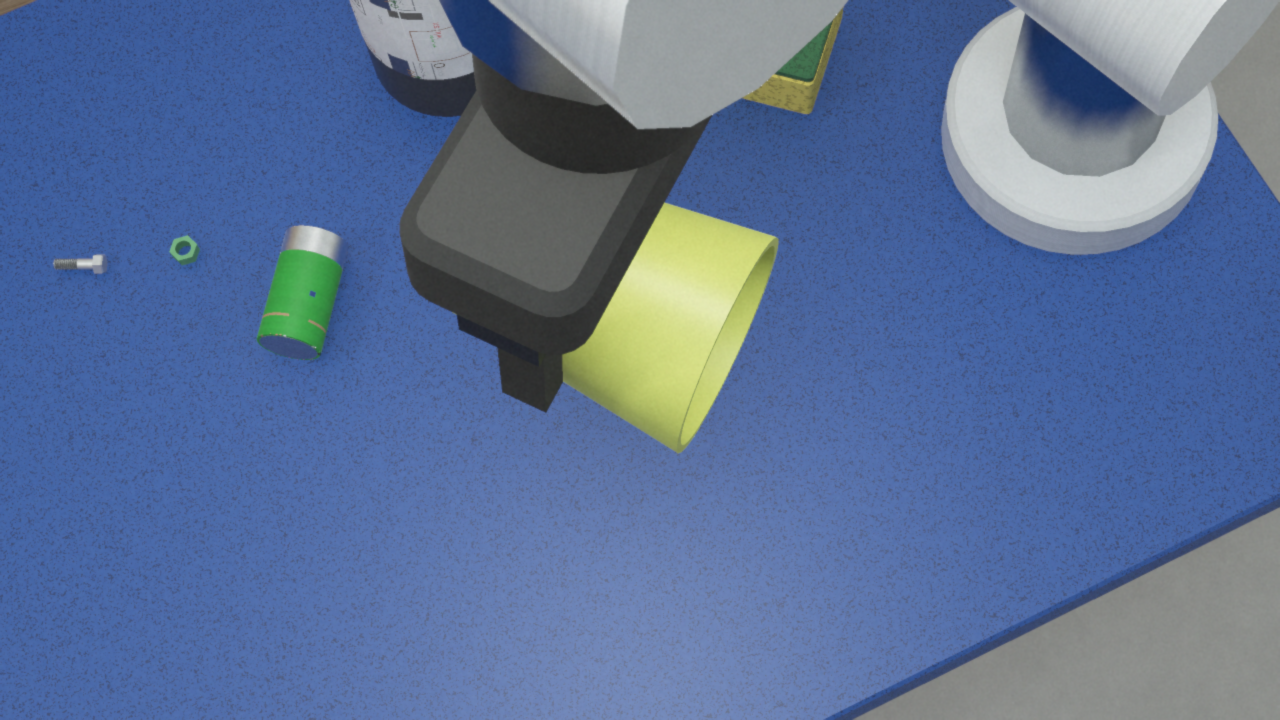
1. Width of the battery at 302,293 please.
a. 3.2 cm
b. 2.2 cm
a.
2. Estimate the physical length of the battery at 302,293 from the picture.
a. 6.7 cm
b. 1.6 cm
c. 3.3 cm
a.
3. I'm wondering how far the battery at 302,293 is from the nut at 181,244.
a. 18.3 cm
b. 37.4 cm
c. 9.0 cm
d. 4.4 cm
c.
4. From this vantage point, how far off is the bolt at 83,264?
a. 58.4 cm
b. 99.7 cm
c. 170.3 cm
b.
